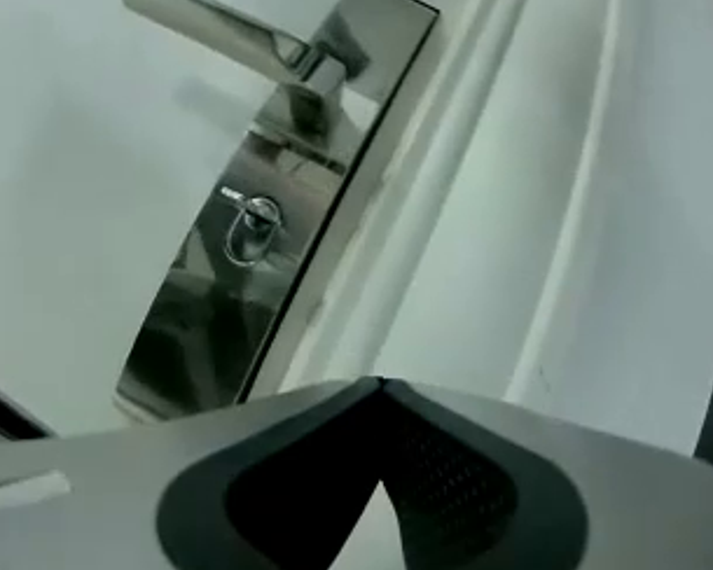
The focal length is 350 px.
Prompt: Give the 3D distance separating the surface at column 358, row 127 and the surface at column 536, row 304. In inches, please. Spell it out.
Response: five inches

Prompt: Give the 3D distance separating the surface at column 157, row 223 and the surface at column 487, row 178. In inches, please. Spell it out.
Response: seven inches

Prompt: Give the 3D distance separating the surface at column 146, row 68 and the surface at column 704, row 188. In inches, please. Spell it out.
Response: seventeen inches

Prompt: Could you estimate how far the surface at column 704, row 188 is from the camera, in inches? Spell it out.
Response: eight inches

Prompt: In this picture, how far from the camera is the surface at column 157, row 223, in inches? Spell it out.
Response: eight inches

